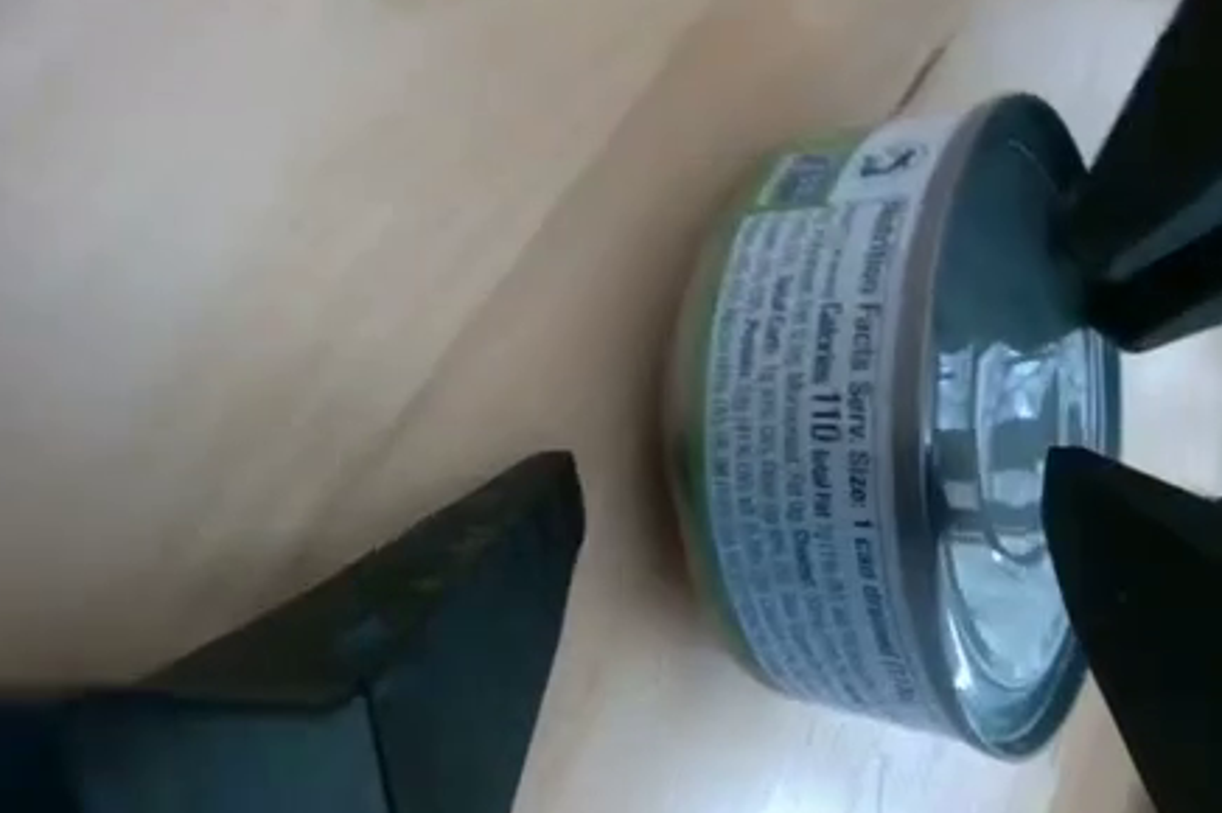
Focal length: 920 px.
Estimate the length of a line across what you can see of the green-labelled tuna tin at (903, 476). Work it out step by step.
True size ≈ 7.2 cm
Edges: (845, 136), (948, 733)
Size in the image = √((948 - 845)² + (733 - 136)²) = 606 px
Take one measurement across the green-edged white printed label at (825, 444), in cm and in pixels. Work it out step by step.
True size ≈ 6.8 cm
Edges: (820, 700), (833, 145)
Size in the image = √((833 - 820)² + (700 - 145)²) = 555 px
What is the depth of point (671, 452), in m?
0.11
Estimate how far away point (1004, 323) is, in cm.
11.1
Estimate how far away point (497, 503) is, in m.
0.09
